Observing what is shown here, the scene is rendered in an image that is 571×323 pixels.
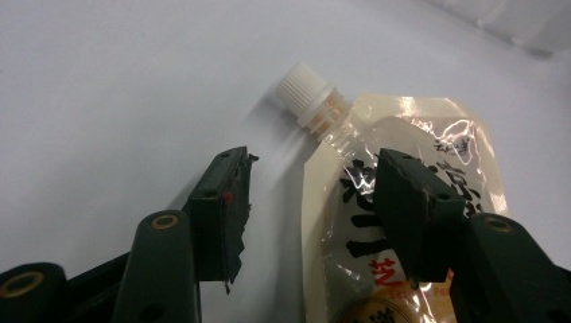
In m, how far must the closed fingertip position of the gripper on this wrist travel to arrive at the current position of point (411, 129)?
0.05

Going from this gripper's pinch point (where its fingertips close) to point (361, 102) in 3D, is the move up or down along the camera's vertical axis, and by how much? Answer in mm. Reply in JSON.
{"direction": "up", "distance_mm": 32}

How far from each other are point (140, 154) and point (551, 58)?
0.25m

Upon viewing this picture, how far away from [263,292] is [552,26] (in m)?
0.22

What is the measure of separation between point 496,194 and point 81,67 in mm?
183

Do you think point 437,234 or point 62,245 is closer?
point 437,234

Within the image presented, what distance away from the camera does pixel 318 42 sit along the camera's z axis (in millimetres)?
154

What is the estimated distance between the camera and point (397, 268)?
92mm

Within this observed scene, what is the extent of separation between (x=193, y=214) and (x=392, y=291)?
2.50 inches

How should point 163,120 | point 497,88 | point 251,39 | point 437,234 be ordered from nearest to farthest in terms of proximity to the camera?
1. point 437,234
2. point 163,120
3. point 251,39
4. point 497,88

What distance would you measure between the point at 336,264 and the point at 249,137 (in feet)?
0.20

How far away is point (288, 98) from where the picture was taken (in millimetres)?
112

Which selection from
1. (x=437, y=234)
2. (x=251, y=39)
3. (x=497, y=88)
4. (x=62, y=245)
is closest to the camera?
(x=437, y=234)

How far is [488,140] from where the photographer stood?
135mm

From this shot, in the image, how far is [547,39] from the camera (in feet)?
0.58

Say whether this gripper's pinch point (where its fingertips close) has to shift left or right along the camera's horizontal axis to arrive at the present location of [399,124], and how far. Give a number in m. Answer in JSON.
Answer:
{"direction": "right", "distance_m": 0.038}

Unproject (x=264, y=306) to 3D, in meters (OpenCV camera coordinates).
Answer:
(-0.007, 0.047, 0.095)

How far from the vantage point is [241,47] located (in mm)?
142

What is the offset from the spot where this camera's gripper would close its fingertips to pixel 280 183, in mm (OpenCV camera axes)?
(-11, 1, 2)

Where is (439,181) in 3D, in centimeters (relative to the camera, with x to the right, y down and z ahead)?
(3.9, 0.5, 7.4)

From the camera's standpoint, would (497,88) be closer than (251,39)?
No

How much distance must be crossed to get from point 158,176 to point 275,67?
0.242ft

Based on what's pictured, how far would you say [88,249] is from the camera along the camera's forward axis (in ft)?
0.30

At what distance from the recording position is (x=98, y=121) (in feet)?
0.37

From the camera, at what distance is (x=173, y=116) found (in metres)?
0.12

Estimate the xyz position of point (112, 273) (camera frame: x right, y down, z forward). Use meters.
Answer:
(-0.037, 0.024, 0.061)

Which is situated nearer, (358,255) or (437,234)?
(437,234)
